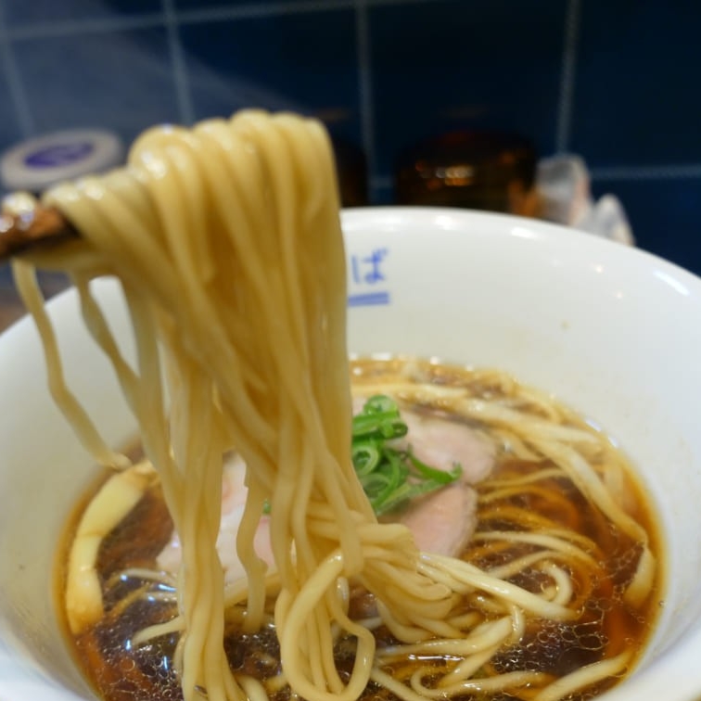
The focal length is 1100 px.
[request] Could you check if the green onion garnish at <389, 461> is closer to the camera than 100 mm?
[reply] no
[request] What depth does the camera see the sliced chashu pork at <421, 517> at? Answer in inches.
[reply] 9.6
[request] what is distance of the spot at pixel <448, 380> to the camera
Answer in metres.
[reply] 0.286
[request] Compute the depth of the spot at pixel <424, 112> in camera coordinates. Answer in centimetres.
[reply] 36.7
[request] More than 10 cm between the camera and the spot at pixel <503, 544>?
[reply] yes
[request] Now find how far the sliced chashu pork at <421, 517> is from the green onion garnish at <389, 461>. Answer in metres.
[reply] 0.015
